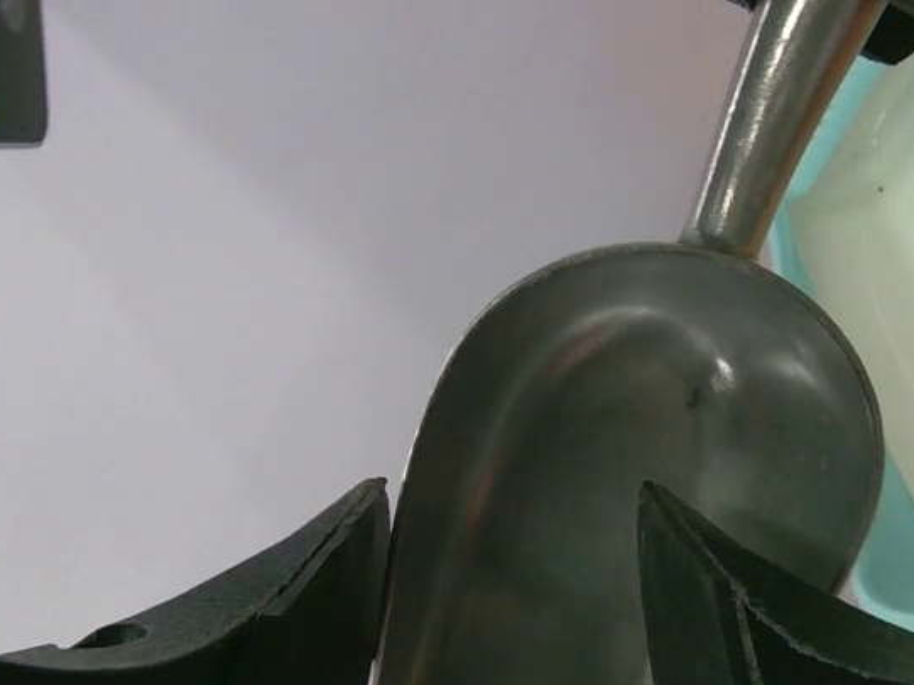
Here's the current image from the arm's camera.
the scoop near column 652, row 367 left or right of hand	right
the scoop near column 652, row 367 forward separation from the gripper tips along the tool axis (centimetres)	1.8
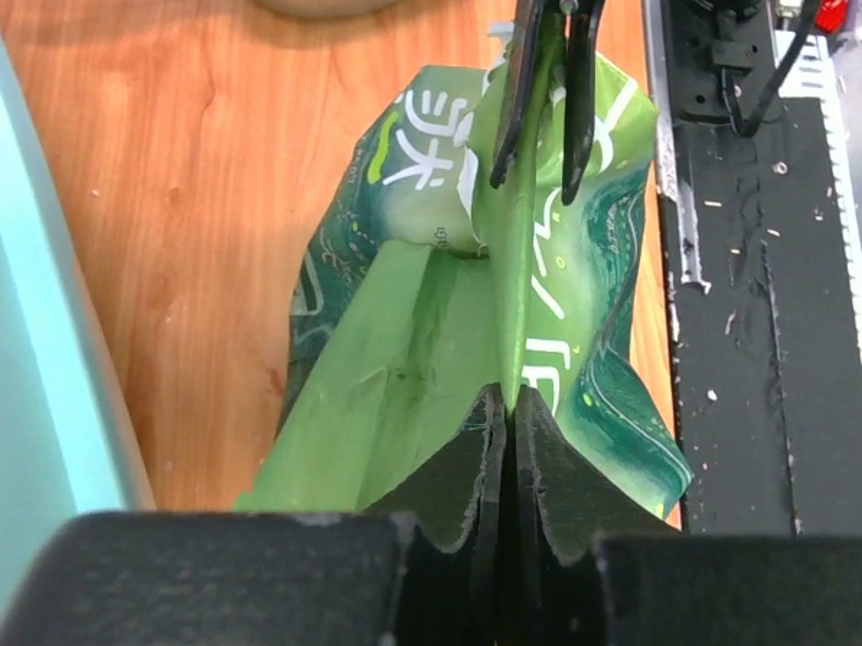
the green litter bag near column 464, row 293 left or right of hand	left
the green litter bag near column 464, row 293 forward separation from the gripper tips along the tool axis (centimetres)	3.6
